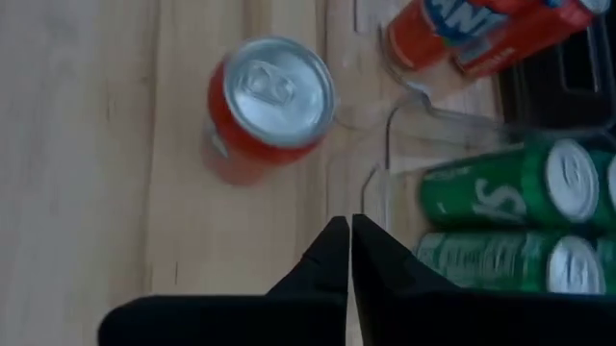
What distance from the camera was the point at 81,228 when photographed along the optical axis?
0.21 metres

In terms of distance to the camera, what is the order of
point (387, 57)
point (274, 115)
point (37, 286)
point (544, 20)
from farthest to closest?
point (387, 57)
point (544, 20)
point (37, 286)
point (274, 115)

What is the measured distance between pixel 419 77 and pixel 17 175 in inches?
14.10

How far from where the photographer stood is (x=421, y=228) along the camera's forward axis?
31.2 centimetres

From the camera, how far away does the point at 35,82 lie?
215 mm

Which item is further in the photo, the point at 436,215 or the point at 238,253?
the point at 436,215

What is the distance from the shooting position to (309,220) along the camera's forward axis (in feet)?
0.89

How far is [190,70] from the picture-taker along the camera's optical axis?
25.5 centimetres

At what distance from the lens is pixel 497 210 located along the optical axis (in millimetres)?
232

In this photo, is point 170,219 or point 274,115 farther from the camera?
point 170,219

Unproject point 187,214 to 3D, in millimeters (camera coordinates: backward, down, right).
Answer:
(-238, 31, -95)

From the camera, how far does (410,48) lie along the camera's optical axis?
0.30m

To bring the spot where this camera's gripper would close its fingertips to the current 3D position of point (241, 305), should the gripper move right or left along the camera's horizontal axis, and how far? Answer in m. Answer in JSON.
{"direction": "left", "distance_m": 0.018}

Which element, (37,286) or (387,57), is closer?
(37,286)

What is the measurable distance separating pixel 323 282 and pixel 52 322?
0.23 metres

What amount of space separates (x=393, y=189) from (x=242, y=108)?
207 millimetres

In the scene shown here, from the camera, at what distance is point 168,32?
0.25 metres

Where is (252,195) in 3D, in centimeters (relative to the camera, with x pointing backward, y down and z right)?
(-25.8, 1.8, -4.9)

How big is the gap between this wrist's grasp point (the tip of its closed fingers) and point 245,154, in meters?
0.07

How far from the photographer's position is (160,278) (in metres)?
0.23

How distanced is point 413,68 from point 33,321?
0.37m

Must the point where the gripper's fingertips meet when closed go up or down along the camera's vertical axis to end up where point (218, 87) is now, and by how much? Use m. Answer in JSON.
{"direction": "up", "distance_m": 0.057}

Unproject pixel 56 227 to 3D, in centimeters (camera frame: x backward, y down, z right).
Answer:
(-20.7, 3.6, -17.1)

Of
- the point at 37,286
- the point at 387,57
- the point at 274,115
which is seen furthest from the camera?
the point at 387,57

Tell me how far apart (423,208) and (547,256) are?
0.403ft

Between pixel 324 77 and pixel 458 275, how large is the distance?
18.8 cm

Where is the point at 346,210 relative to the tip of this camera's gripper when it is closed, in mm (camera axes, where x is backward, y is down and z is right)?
(-177, 15, 21)
